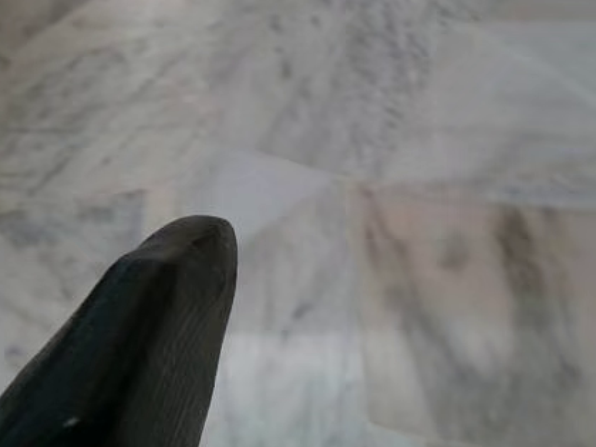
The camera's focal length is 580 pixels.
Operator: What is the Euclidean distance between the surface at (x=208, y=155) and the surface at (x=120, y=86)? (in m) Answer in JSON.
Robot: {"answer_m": 0.232}
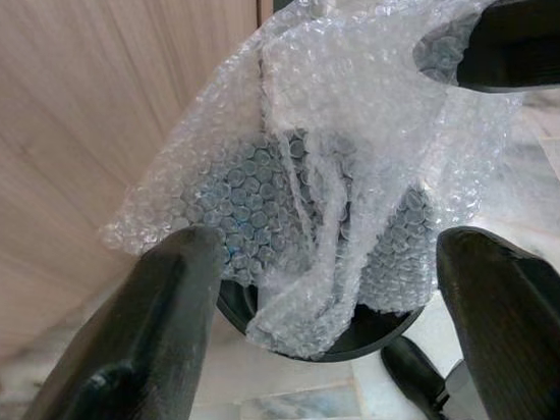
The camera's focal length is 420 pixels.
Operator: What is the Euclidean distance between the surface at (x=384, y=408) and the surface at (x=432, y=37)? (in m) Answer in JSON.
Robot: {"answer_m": 0.661}
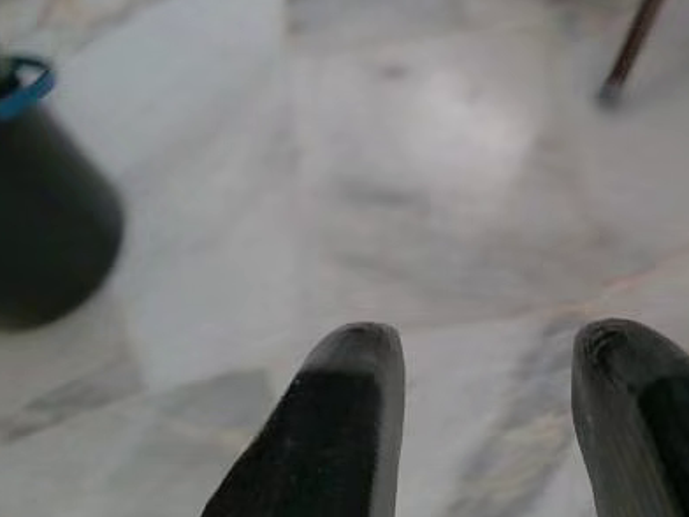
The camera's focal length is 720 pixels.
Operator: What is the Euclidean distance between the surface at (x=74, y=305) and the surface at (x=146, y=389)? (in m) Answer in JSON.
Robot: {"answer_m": 0.137}
